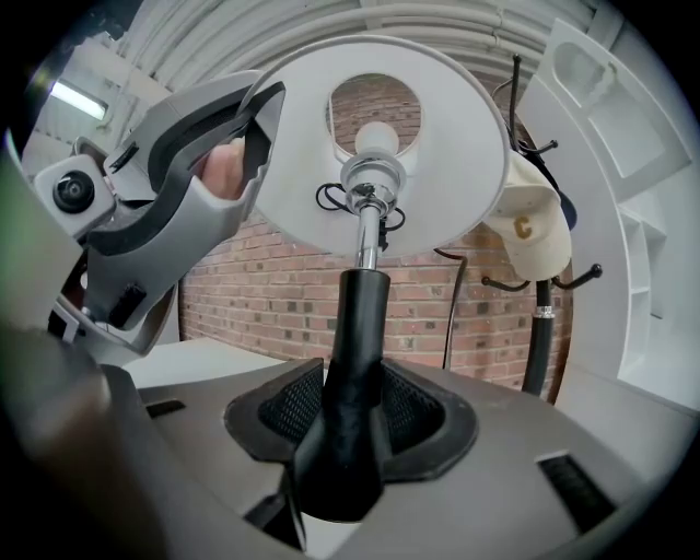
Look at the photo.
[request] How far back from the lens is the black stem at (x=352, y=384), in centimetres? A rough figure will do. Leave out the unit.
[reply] 9
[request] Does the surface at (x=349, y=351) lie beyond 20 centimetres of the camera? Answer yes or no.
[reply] No.
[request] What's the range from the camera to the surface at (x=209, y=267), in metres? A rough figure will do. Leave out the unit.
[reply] 0.83
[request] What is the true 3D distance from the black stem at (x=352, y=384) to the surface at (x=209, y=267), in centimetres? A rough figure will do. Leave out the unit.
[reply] 114
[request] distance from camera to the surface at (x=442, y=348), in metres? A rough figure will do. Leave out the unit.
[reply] 0.50
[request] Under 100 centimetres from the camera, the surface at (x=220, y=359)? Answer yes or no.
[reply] Yes.
